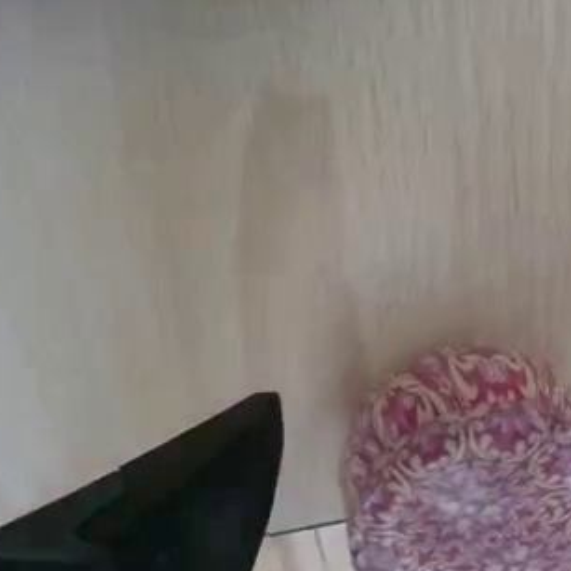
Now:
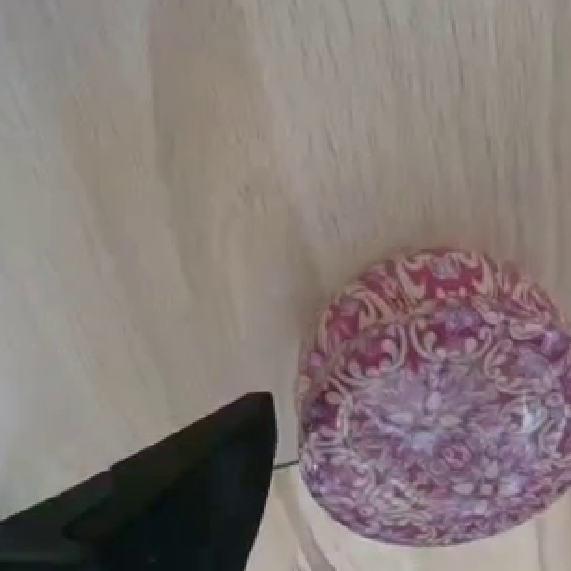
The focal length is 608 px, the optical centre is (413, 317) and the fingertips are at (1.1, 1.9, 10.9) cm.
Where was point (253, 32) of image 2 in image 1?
[341, 155]
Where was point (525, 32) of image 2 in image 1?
out of view
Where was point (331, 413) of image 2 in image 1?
[388, 500]
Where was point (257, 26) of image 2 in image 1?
[345, 151]
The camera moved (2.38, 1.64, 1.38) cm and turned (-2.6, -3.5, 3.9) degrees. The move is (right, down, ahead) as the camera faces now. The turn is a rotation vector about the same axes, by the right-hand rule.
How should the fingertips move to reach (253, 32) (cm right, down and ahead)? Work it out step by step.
Match in image 1: (341, 155)
Lens distortion: small
Without the rotation = (341, 155) rotated by (2.6, 3.5, -3.9) degrees = (366, 130)
Shift in x = 366 - 253 = 113 px
Pixels from centre = 366 - 413 = -47 px
Depth = (focal length * move right - pixels from centre * move ahead) / shift = (608 * 2.38 - (-47) * 1.38) / 113 = (1447.04 - (-64.86)) / 113 = 1511.9 / 113 = 13.4 cm
Right of the camera = (x - centre x) * depth / focal length = (253 - 413) * 13.4 / 608 = -3.5 cm
Down from the camera = (y - centre y) * depth / focal length = (32 - 317) * 13.4 / 608 = -6.3 cm
From the fingertips = (right, down, depth) - fingertips = (-3.5, -6.3, 13.4) - (1.1, 1.9, 10.9) = (-4.6, -8.2, 2.5) cm
Would the fingertips close on that exact spot? no
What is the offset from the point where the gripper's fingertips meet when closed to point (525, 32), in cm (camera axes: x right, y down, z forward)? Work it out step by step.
Match in image 1: out of view, so can't triangulate
Estimated depth: about 14.6 cm
Right of the camera = (x - centre x) * depth / focal length = (525 - 413) * 14.6 / 608 = 2.7 cm
Down from the camera = (y - centre y) * depth / focal length = (32 - 317) * 14.6 / 608 = -6.8 cm
From the fingertips = (right, down, depth) - fingertips = (2.7, -6.8, 14.6) - (1.1, 1.9, 10.9) = (1.6, -8.7, 3.7) cm
Would the fingertips close on that exact spot? no
